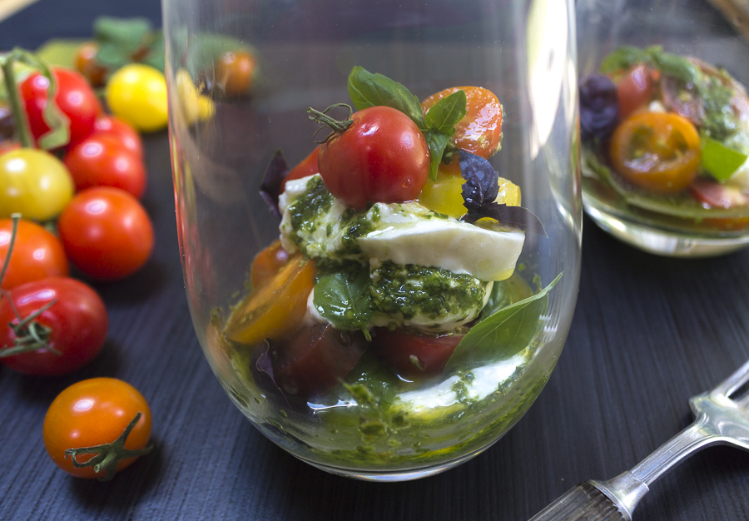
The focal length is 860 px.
Does the orange cherry tomato located at [95, 422] have a width larger than 5 centimeters? Yes or no?
no

Width across the tomato with green stem located at [373, 156], please.
2.3 centimeters

What's the z-distance of the layered caprese salad located at [393, 270] from the camera?
17.9 centimeters

The orange cherry tomato located at [95, 422] and the tomato with green stem located at [373, 156]: which is further from the camera?
the orange cherry tomato

Tell me the distance between the tomato with green stem located at [373, 156] and the yellow cherry tomato located at [453, 194].
2.1 centimeters

The layered caprese salad located at [393, 270] less wide than 10 centimeters? Yes or no?
yes

Depth reading at the yellow cherry tomato located at [453, 194]?
18.5 centimeters

